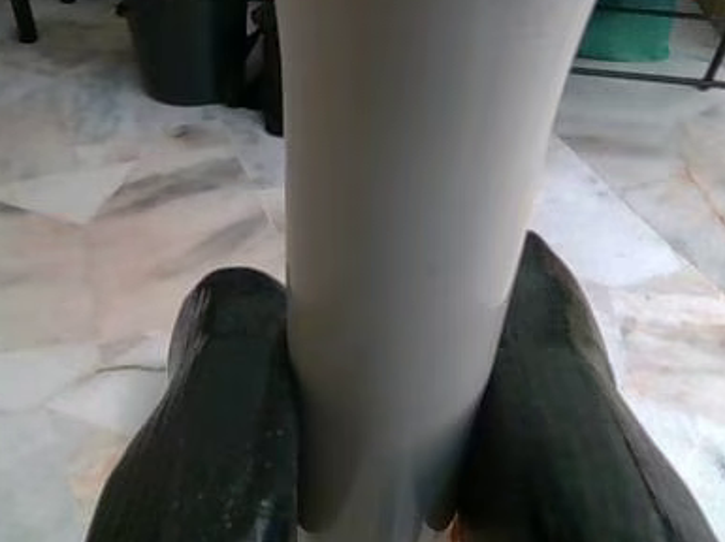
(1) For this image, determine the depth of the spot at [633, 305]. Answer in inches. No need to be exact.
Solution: approx. 45 inches
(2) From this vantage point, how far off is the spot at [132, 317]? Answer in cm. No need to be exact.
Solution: approx. 106 centimeters
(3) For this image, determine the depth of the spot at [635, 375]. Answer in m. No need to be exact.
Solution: approx. 1.03 meters
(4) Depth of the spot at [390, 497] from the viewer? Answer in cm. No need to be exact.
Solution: approx. 8 centimeters
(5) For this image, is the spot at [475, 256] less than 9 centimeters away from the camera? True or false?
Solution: true
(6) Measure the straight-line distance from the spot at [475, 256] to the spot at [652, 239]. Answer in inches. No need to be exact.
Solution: approx. 51 inches
